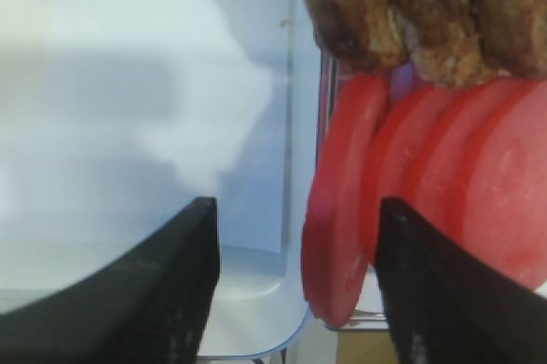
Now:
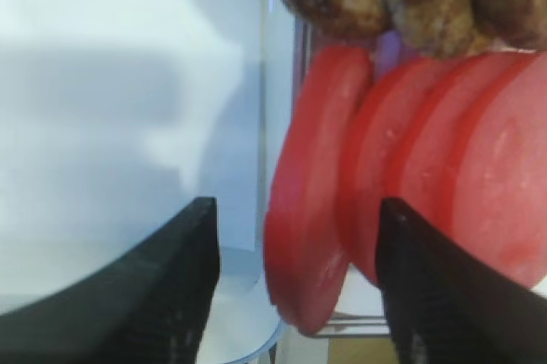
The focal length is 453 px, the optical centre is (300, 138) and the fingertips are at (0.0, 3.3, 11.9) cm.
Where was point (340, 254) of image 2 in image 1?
[361, 257]
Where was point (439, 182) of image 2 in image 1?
[451, 194]
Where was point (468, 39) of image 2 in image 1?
[476, 73]
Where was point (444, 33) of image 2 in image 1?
[456, 69]
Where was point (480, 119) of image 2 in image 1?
[487, 139]
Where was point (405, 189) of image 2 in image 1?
[421, 201]
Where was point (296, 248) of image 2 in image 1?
[329, 251]
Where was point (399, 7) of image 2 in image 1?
[416, 48]
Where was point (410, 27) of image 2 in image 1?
[426, 64]
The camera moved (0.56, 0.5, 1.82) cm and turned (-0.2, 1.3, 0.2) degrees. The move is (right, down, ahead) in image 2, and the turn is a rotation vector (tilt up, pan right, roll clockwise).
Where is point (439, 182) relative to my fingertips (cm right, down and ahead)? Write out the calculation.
Match in image 1: (451, 194)
Lens distortion: small
With the camera's turn undone = (451, 194) rotated by (0.2, -1.3, -0.2) degrees = (440, 191)
Parallax in y = 191 - 182 = 9 px, too small to triangulate
Depth ≈ 13.2 cm
Right of the camera = (x - centre x) · depth / focal length = (439 - 300) · 13.2 / 453 = 4.1 cm
Down from the camera = (y - centre y) · depth / focal length = (182 - 138) · 13.2 / 453 = 1.3 cm
Offset = (right, down, depth) - fingertips = (4.1, 1.3, 13.2) - (0.0, 3.3, 11.9) = (4.1, -2.0, 1.3) cm
Between the fingers? no
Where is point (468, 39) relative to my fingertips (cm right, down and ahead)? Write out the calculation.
Match in image 1: (476, 73)
Lens distortion: small
With the camera's turn undone = (476, 73) rotated by (0.2, -1.3, -0.2) degrees = (464, 71)
Parallax in y = 71 - 39 = 32 px
Pixels from centre = 71 - 138 = -67 px
Depth = (focal length · move down - pixels from centre · move ahead) / parallax = (453 · 0.5 - (-67) · 1.82) / 32 = (226.5 - (-121.94)) / 32 = 348.44 / 32 = 10.9 cm
Right of the camera = (x - centre x) · depth / focal length = (468 - 300) · 10.9 / 453 = 4.0 cm
Down from the camera = (y - centre y) · depth / focal length = (39 - 138) · 10.9 / 453 = -2.4 cm
Offset = (right, down, depth) - fingertips = (4.0, -2.4, 10.9) - (0.0, 3.3, 11.9) = (4.0, -5.7, -1.0) cm
Between the fingers? no
